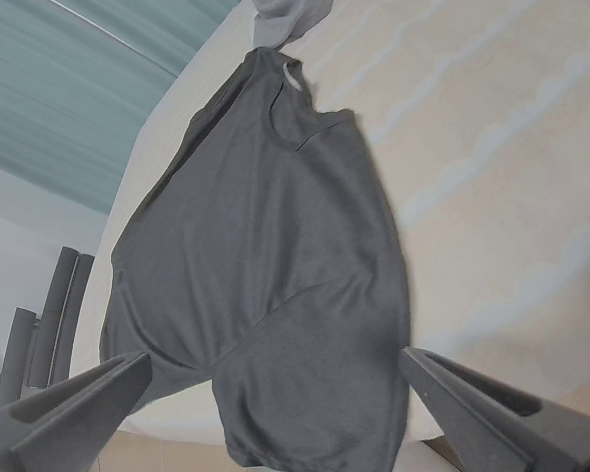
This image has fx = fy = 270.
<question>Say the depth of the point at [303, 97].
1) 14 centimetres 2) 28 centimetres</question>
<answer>2</answer>
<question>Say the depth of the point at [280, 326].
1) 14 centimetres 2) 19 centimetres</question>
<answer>2</answer>
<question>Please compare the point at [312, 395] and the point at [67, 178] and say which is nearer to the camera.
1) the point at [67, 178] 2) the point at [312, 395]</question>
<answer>2</answer>
